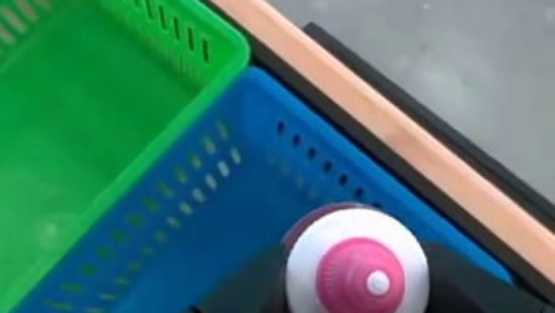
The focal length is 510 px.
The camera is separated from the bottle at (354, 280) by 0.09 m.
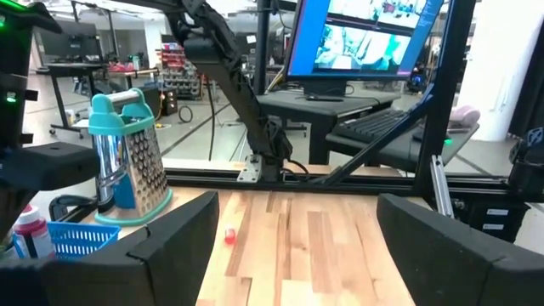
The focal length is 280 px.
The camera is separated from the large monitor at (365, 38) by 0.96 m.
